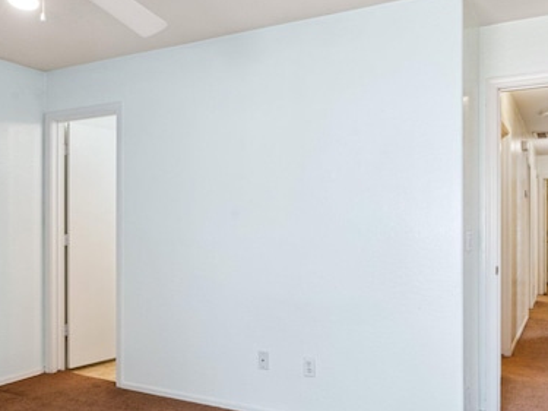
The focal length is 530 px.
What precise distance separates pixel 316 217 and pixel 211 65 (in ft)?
4.20

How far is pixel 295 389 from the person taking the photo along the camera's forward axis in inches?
124

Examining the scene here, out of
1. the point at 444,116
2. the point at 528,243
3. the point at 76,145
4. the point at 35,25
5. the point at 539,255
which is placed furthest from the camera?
the point at 539,255

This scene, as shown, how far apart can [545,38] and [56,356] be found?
4205 mm

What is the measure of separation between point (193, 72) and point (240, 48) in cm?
39

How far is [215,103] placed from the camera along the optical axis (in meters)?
3.53

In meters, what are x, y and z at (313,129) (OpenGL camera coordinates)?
(0.24, 0.45, -3.15)

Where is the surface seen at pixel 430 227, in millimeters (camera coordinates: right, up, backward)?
(837, -119, -2785)

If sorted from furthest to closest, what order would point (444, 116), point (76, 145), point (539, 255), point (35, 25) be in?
1. point (539, 255)
2. point (76, 145)
3. point (35, 25)
4. point (444, 116)

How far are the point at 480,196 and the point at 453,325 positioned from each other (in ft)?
2.89

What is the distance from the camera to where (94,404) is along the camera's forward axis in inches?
137

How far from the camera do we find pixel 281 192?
3.25m

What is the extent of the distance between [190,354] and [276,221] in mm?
1128

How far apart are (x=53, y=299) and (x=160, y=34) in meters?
2.30

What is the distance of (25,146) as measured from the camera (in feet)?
14.0

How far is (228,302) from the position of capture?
134 inches

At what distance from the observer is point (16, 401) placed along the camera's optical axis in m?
3.57

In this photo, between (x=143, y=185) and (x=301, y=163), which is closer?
(x=301, y=163)

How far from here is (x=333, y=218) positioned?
3068 mm

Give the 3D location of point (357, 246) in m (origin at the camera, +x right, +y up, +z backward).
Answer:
(0.48, -0.24, -2.99)

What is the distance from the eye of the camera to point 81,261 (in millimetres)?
4523

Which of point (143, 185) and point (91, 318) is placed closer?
point (143, 185)

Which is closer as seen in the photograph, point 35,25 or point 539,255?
point 35,25
